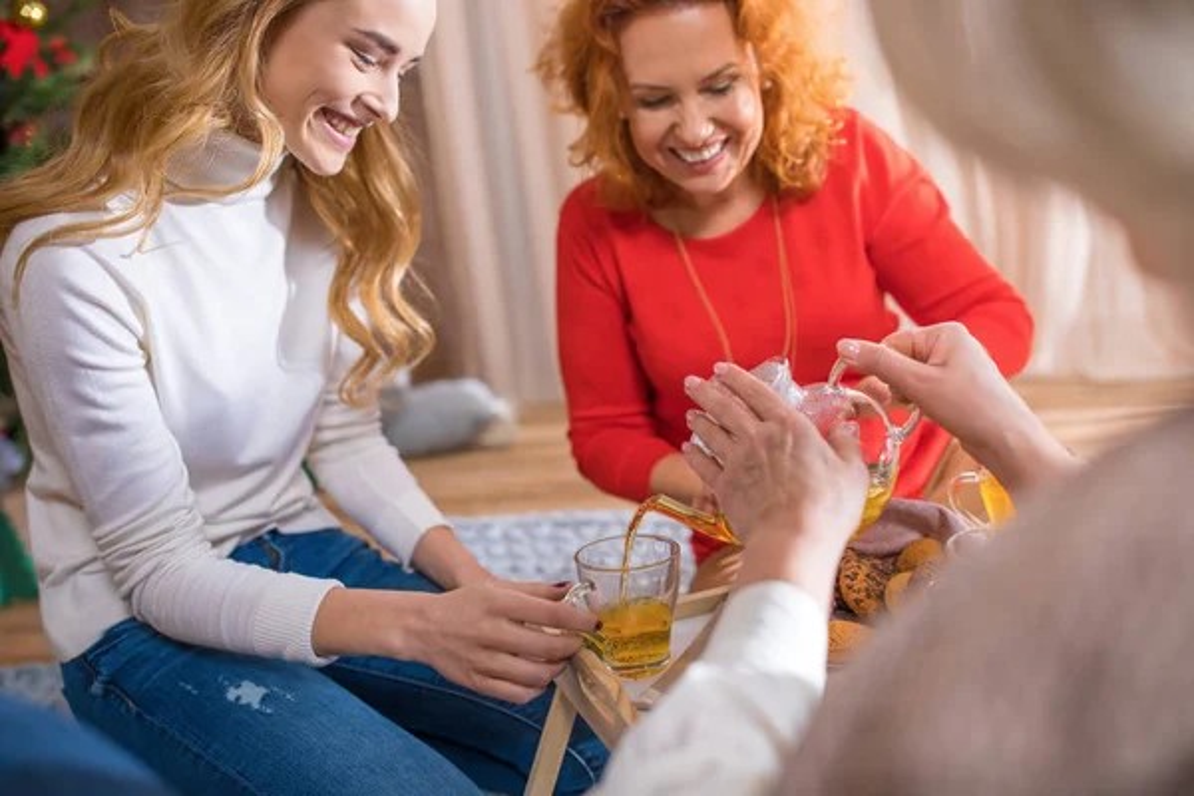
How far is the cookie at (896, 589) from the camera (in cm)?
118.4
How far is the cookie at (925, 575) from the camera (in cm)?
116.8
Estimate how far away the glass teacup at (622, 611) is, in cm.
113.1
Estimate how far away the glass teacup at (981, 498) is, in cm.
125.8
